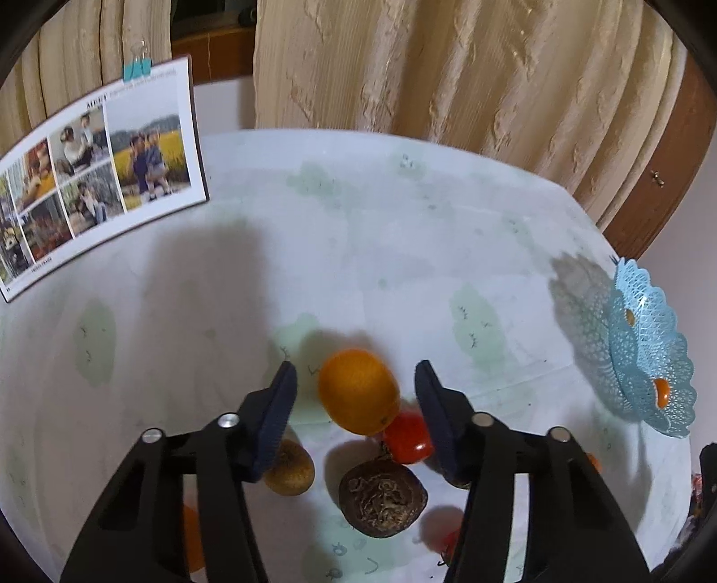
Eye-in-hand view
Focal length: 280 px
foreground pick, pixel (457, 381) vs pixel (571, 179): pixel (457, 381)
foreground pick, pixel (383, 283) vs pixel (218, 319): pixel (218, 319)
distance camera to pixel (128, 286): 6.2 inches
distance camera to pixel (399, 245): 8.6 inches
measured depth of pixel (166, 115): 6.0 inches
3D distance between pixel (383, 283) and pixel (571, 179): 32.4 inches
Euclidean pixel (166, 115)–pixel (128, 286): 5.7 inches
